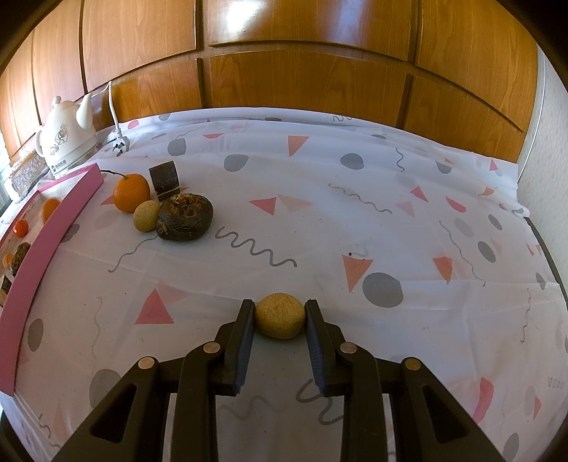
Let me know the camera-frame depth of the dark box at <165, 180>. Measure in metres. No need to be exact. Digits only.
0.18

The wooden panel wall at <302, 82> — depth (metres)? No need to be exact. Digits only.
0.31

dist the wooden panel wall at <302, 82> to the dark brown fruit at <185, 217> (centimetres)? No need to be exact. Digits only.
33

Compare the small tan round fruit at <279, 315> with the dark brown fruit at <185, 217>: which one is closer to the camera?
small tan round fruit

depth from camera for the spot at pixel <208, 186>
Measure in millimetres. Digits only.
209

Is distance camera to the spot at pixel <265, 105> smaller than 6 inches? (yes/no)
no

